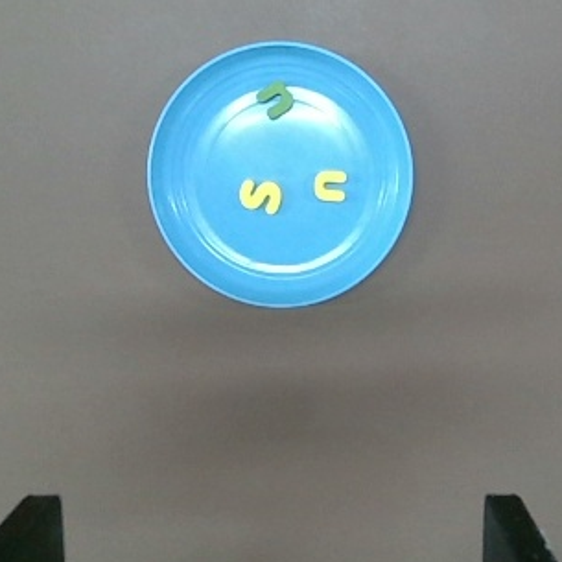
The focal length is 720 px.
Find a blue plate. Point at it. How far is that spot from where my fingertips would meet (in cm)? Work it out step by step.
Where the fingertips would meet: pixel (275, 510), depth ≈ 16.4 cm
Blue plate: pixel (281, 159), depth ≈ 54.7 cm
Ahead = object depth - fingertip depth = 54.7 - 16.4 = 38.3 cm
Right of the fingertips ≈ -2.0 cm
Down from the fingertips ≈ -12.4 cm
Total distance = √(ahead² + right² + down²) = √(38.3² + (-2.0)² + (-12.4)²) = 40.3 cm
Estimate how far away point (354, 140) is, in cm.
54.4
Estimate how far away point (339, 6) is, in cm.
53.9
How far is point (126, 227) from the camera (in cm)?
56.0
